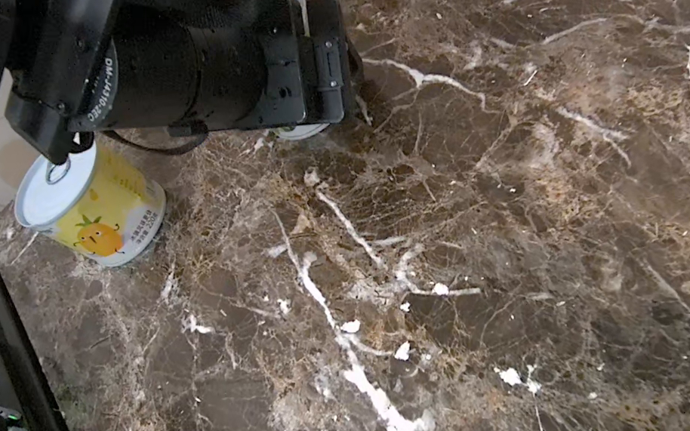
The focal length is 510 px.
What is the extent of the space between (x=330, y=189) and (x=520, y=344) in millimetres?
174

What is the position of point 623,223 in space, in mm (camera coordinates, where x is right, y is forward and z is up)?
(147, 246, -4)

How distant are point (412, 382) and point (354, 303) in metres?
0.06

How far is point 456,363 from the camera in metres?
0.26

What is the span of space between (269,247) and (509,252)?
172 millimetres

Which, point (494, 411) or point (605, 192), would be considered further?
point (605, 192)

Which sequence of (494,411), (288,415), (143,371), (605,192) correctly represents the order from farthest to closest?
1. (143,371)
2. (288,415)
3. (605,192)
4. (494,411)

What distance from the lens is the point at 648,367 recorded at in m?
0.21

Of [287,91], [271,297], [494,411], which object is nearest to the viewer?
[494,411]

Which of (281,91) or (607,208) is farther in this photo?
(281,91)

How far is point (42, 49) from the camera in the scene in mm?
234

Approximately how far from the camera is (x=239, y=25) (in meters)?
0.31

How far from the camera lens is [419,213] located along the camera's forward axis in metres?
0.32

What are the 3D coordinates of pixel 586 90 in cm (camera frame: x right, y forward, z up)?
(14.9, 29.8, 7.2)

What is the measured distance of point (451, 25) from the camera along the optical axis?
385 mm

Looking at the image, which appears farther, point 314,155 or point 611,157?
point 314,155

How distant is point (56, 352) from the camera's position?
429 mm

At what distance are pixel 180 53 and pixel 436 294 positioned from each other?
169mm

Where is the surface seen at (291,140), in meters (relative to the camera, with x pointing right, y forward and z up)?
(-0.036, 0.410, 0.052)

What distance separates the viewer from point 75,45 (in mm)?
231

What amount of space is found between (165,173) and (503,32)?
0.30 metres

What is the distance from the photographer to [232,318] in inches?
13.94

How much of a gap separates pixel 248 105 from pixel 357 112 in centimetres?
9.6
